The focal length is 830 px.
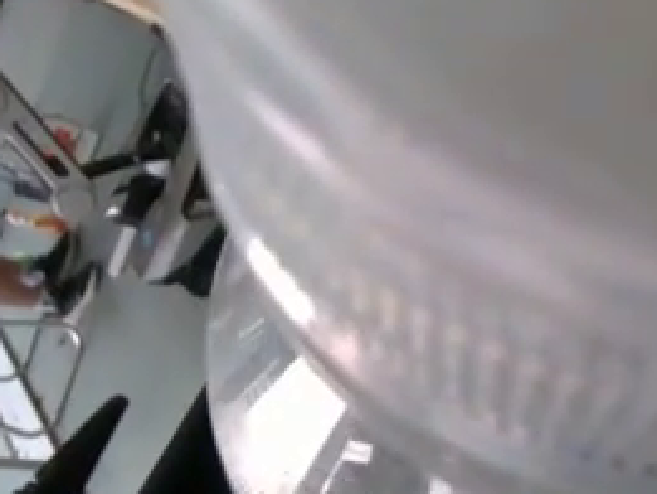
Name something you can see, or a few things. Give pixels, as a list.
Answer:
- clear bottle (650, 255)

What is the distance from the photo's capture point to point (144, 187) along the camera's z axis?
240.8cm

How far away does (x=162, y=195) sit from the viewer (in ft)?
7.821

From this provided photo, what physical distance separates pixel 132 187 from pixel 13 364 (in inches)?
47.79

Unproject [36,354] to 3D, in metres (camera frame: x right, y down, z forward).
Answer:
(-1.093, 0.414, 3.256)

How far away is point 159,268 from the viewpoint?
2332 mm

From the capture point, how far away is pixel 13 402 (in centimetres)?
315.1

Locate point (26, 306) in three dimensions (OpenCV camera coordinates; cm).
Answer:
(-108.9, 22.5, 316.0)

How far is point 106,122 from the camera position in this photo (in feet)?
10.307

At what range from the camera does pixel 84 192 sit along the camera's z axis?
2407 millimetres

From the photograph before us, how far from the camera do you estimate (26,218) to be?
328.2 cm

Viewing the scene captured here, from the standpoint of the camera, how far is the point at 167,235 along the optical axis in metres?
2.286
